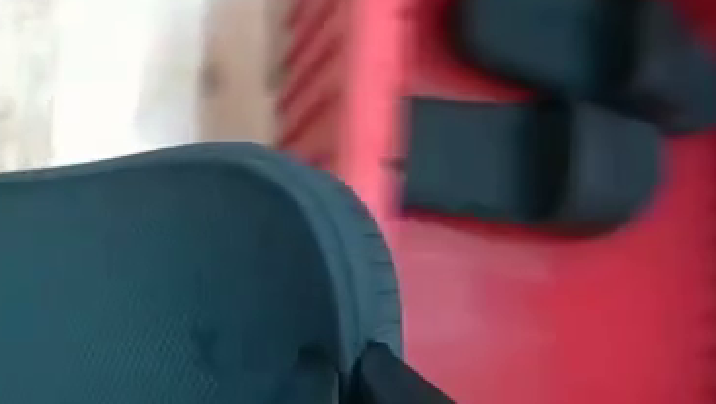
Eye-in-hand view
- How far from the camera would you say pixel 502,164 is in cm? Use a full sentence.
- Seen from the camera, pixel 502,164 lies at a depth of 46.8 cm.
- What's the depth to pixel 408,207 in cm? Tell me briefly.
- Measured from the camera, pixel 408,207 is 45.7 cm away.
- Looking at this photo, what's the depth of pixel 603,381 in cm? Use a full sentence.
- From the look of it, pixel 603,381 is 50.3 cm from the camera.
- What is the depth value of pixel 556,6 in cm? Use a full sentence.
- From where the picture was taken, pixel 556,6 is about 51.7 cm away.
